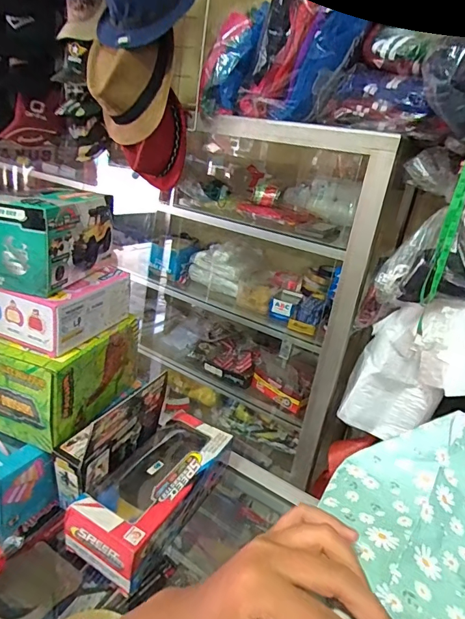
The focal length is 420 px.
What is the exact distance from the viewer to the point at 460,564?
0.274m

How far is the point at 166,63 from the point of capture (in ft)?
2.834

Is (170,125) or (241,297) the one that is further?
(241,297)

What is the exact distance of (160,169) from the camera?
3.276ft

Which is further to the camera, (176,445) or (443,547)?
(176,445)

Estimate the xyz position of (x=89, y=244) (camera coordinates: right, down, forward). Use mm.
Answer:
(-159, -72, 453)

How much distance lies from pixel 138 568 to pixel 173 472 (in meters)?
0.097

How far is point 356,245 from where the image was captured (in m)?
0.817

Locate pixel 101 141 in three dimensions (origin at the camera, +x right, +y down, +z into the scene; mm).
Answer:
(-341, -436, 1051)

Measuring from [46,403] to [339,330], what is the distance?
25.25 inches

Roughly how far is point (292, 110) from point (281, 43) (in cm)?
12.0

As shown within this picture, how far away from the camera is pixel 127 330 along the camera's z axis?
0.511m

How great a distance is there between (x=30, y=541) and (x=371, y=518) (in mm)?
559

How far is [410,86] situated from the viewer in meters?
0.745

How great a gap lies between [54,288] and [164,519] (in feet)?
0.831

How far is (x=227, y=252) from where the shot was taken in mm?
1106

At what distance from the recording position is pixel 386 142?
2.406 feet

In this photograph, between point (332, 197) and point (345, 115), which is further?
point (332, 197)

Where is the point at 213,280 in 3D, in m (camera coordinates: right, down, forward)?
(-0.053, -0.082, 1.149)

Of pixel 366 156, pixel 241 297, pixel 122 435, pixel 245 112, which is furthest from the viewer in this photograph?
pixel 241 297

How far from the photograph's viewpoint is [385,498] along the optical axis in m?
0.315

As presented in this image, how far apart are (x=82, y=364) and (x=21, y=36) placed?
40.59 inches

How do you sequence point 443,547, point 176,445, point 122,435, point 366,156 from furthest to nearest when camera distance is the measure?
point 366,156 → point 176,445 → point 122,435 → point 443,547
